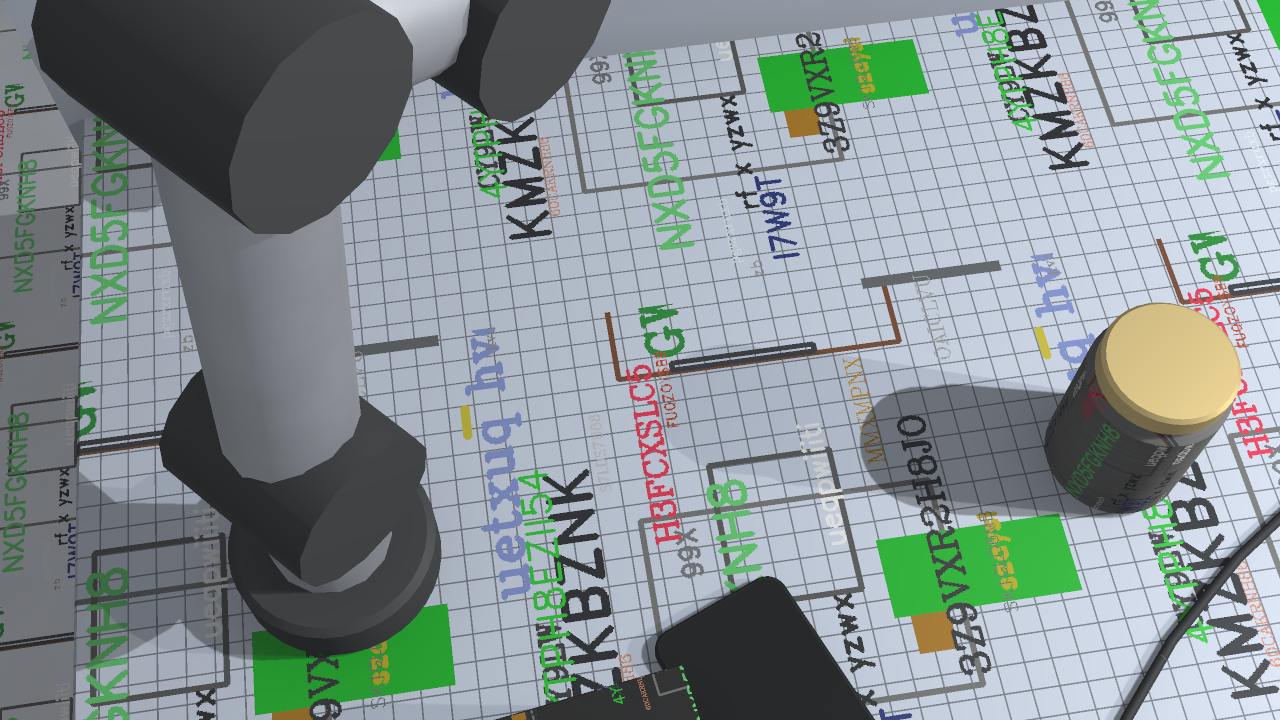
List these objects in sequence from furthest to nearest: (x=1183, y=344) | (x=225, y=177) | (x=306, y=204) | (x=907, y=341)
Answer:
1. (x=907, y=341)
2. (x=1183, y=344)
3. (x=306, y=204)
4. (x=225, y=177)

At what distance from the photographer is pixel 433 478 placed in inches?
32.76

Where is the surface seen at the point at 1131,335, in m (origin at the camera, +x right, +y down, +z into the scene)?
(0.240, -0.012, 0.750)

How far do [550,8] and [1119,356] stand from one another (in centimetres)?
34.2

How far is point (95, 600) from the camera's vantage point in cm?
79.8

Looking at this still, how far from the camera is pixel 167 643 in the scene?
2.584ft

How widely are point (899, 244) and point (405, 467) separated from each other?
35.5 cm

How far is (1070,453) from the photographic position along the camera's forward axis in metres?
0.800

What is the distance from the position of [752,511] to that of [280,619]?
25.1cm

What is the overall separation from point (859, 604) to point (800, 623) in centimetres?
3.6

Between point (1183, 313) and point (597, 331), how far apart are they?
0.315 metres

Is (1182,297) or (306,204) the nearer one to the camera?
(306,204)

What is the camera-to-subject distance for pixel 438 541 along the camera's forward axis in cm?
79.6

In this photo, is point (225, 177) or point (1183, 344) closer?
point (225, 177)

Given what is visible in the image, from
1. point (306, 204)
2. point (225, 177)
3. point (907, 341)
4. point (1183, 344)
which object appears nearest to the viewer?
point (225, 177)

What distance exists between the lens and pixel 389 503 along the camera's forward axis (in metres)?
0.699

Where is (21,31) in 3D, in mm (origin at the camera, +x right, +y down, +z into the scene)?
(-350, -186, 871)

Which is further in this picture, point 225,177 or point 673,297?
point 673,297

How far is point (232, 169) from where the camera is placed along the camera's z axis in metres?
0.452

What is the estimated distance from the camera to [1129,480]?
0.782 meters

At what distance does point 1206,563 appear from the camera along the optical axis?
812 mm

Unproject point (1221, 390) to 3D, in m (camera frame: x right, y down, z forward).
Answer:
(0.278, 0.015, 0.736)

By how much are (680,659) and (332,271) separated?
311mm
